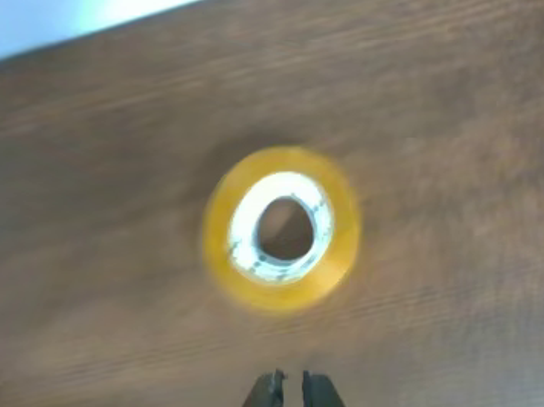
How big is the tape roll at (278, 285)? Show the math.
Real span ≈ 6.0 cm
Edge pixels: (256, 308), (309, 150)
Span in the image = √((309 - 256)² + (308 - 150)²) = 167 px
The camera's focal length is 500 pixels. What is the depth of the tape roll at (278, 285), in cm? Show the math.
Distance = focal length · real span / span in the image = 500 · 6.0 / 167 = 18.0 cm
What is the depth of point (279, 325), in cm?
18.3
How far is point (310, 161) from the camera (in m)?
0.181
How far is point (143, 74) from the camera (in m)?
0.204
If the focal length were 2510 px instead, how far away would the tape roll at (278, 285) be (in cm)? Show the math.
Distance = focal length · real span / span in the image = 2510 · 6.0 / 167 = 90.2 cm
